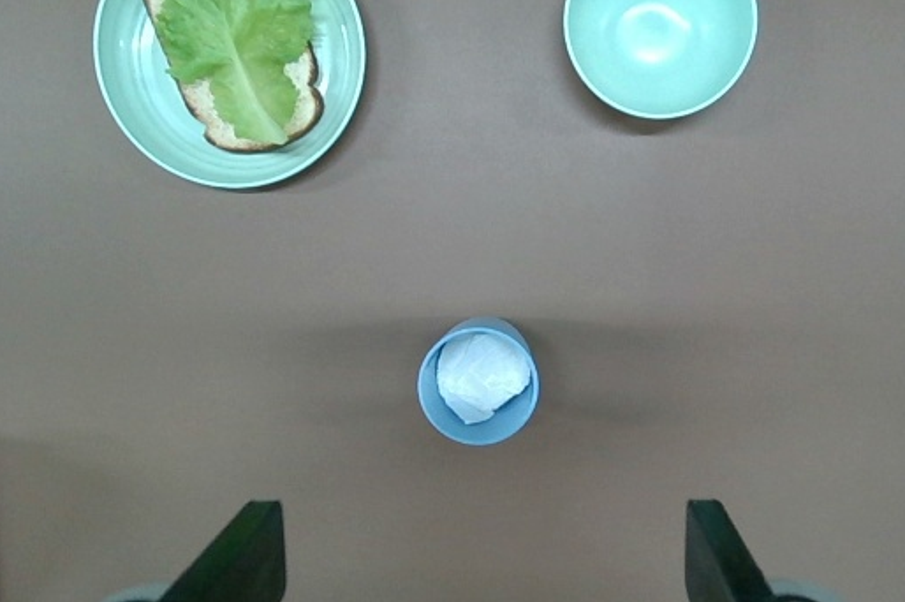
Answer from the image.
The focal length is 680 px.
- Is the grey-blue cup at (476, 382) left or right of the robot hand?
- For the grey-blue cup at (476, 382), it's left.
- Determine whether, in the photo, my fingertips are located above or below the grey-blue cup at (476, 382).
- The fingertips appear below the grey-blue cup at (476, 382) in the photo.
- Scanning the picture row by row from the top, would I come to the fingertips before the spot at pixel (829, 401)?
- No.
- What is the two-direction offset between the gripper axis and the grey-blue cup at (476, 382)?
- Shift 0.030 metres left and 0.058 metres down.
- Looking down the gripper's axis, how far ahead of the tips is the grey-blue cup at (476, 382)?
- Around 0.330 metres forward.
